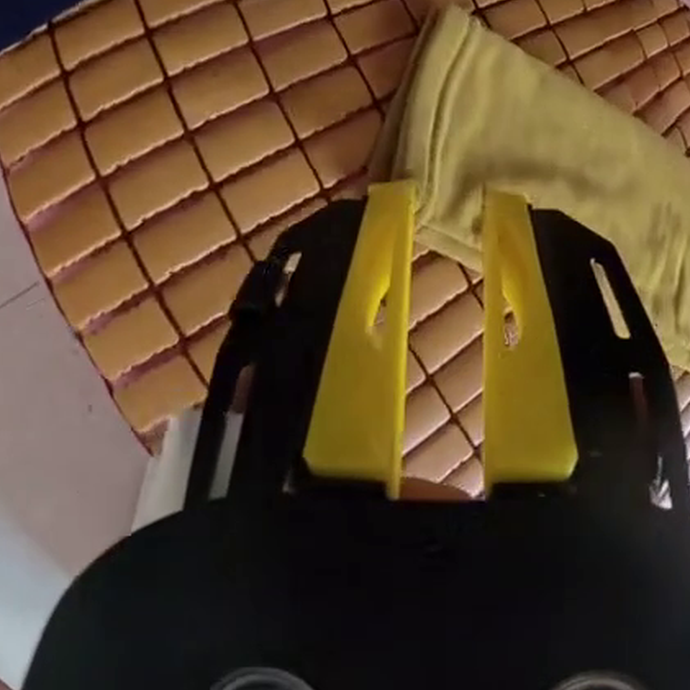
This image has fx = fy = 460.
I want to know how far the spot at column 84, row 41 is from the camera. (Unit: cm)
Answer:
Maybe 16.8 centimeters.
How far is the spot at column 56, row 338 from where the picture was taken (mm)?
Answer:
The camera is 197 millimeters from the spot at column 56, row 338.
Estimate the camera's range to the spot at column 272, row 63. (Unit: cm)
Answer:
About 19.1 centimeters.
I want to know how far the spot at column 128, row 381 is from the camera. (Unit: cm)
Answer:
Depth: 20.6 centimeters.
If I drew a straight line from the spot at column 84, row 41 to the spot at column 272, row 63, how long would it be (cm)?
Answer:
About 9.3 centimeters, straight-line.
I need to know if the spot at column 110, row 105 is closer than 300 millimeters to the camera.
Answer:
Yes
